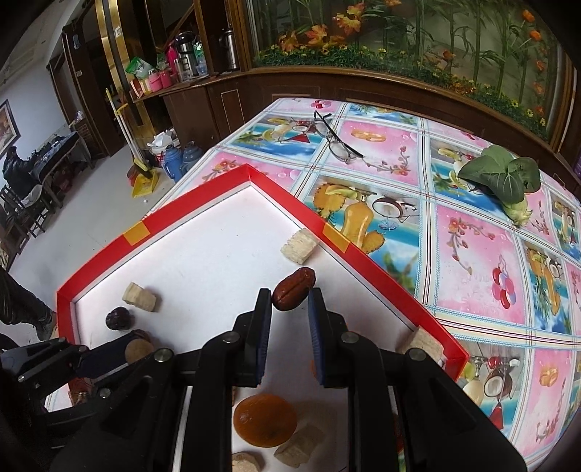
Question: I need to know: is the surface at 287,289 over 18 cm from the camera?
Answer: No

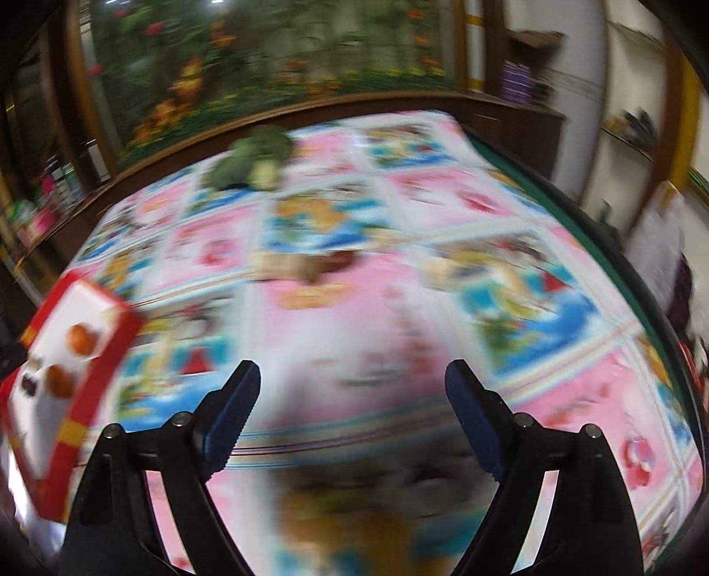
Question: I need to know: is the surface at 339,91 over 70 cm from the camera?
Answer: Yes

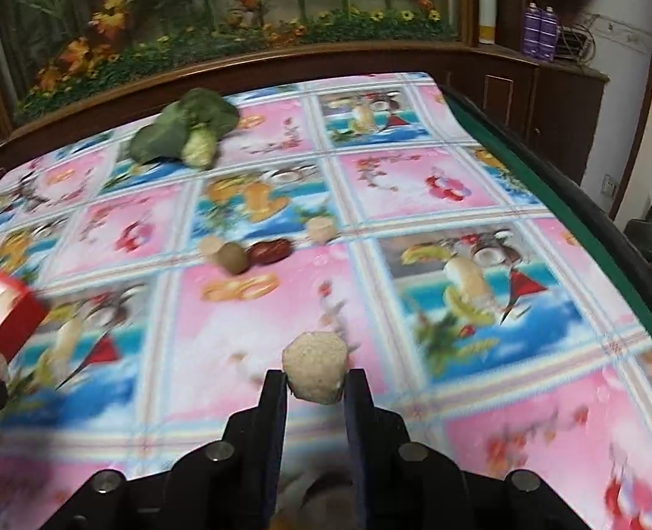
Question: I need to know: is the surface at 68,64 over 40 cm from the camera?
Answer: Yes

